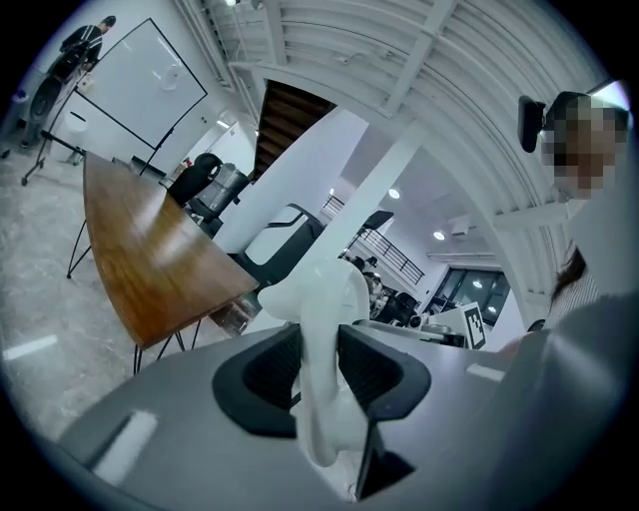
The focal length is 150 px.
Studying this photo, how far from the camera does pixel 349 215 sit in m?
1.172

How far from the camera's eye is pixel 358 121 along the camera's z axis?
2099 mm

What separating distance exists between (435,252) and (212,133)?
10.170 meters

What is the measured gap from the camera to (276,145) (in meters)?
2.517

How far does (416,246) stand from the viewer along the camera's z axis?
712.0 centimetres

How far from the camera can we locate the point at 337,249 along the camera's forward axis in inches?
45.64

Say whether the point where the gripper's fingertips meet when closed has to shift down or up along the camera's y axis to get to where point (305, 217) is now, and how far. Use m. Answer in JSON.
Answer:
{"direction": "up", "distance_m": 0.455}

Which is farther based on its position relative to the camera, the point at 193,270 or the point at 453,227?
the point at 453,227

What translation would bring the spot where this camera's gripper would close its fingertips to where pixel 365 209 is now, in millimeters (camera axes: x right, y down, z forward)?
(372, -416, 1064)

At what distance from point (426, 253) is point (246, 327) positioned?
8.785 m

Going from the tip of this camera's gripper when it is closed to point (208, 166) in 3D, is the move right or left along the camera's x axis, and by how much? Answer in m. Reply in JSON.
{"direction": "left", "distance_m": 0.873}

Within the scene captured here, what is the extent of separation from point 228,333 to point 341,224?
4.537 feet

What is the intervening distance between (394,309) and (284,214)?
211.3 centimetres

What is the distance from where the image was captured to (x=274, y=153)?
2530 millimetres

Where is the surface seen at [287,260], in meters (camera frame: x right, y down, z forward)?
(-0.345, 0.083, 1.579)

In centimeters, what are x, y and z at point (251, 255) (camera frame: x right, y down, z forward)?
(-77.3, 2.0, 161.6)

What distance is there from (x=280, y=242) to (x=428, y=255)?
27.317ft

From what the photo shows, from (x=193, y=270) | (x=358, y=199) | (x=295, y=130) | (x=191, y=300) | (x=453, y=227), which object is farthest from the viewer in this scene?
(x=453, y=227)

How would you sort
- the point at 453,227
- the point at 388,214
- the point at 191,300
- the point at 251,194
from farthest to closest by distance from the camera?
the point at 453,227
the point at 388,214
the point at 251,194
the point at 191,300

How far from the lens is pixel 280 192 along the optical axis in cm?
173.6

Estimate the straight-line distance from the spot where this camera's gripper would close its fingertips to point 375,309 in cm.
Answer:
247.7

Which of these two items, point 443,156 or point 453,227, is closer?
point 443,156

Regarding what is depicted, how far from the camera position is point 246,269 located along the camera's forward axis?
1.582m

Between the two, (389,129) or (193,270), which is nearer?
(193,270)

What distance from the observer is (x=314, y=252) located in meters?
1.159

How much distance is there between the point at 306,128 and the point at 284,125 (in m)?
0.420

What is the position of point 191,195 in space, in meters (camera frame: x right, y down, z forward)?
(-1.105, -0.503, 1.017)
